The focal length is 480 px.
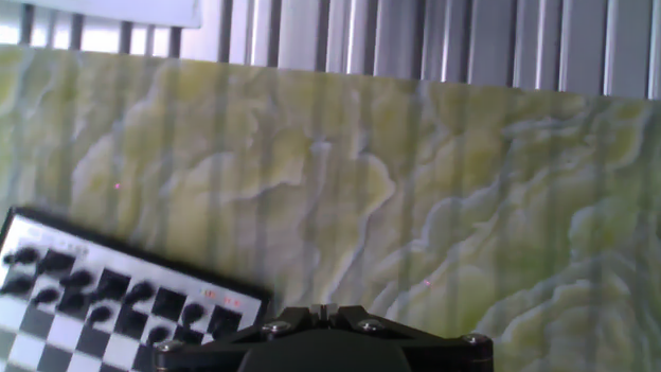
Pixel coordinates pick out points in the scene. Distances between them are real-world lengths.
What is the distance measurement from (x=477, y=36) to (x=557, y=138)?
103 mm

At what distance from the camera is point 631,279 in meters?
0.384

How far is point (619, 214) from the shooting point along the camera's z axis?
0.382m

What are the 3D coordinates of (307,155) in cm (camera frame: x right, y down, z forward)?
(-1.8, -2.4, 37.5)

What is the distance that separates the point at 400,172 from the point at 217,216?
0.148 meters

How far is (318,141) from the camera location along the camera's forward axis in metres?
0.375

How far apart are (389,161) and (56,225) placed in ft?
0.836

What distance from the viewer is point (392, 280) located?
0.377 metres

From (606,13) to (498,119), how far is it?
12.2 cm

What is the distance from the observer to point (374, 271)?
37.6 cm

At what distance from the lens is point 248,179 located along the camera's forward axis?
37.4 cm

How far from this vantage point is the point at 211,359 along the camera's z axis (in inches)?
4.53

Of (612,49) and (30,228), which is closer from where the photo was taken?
(30,228)

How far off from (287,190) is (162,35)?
0.508ft

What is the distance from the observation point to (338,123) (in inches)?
14.77

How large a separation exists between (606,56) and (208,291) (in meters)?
0.361

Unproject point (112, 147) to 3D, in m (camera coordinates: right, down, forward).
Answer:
(-0.167, -0.029, 0.370)

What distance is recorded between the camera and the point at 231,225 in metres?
0.373

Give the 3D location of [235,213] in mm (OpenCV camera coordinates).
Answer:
(-74, 21, 373)
